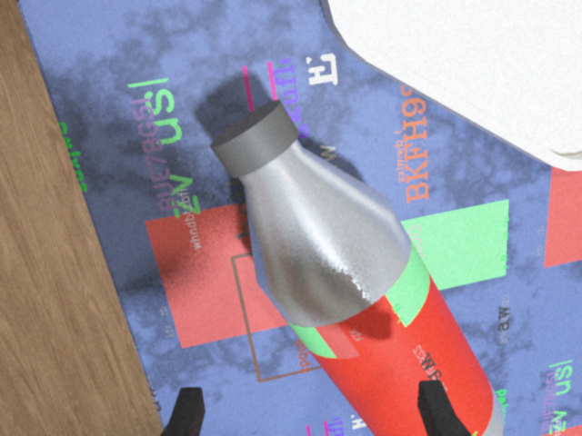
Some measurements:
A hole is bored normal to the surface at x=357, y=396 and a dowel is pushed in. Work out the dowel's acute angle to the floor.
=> ~43 degrees
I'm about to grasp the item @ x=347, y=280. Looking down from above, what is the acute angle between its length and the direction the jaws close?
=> ~61 degrees
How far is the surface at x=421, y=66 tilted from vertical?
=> ~90 degrees
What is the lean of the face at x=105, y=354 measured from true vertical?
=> ~90 degrees
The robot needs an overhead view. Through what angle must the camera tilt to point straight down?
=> ~23 degrees
